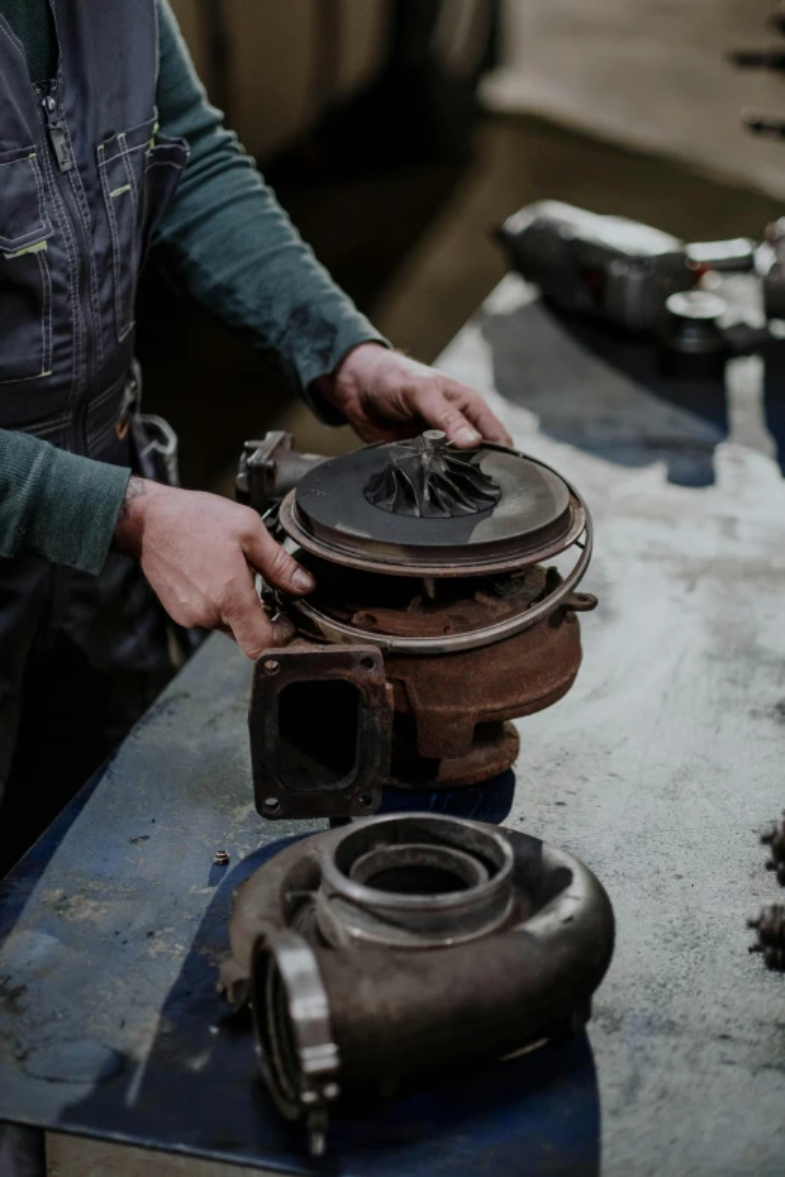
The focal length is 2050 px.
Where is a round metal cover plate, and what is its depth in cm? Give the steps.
Position in the image: (429, 538)
Endpoints: (281, 514), (573, 511)
Size in pixels = √((573 − 281)² + (514 − 511)²) = 292 px
True size ≈ 18.7 cm
Depth = focal length × true size ÷ size in pixels = 2050 × 18.7 ÷ 292 = 131.3 cm
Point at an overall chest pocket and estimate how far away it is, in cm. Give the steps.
Position in the image: (133, 209)
Endpoints: (118, 340), (151, 119)
Size in pixels = √((151 − 118)² + (340 − 119)²) = 223 px
True size ≈ 16.4 cm
Depth = focal length × true size ÷ size in pixels = 2050 × 16.4 ÷ 223 = 150.8 cm
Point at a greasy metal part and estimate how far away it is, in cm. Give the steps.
Position in the image: (414, 953)
Endpoints: (224, 986), (612, 914)
Size in pixels = √((612 − 224)² + (986 − 914)²) = 395 px
True size ≈ 21.5 cm
Depth = focal length × true size ÷ size in pixels = 2050 × 21.5 ÷ 395 = 111.6 cm
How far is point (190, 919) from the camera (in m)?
1.259
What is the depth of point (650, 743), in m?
1.435
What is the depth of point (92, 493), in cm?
132.2
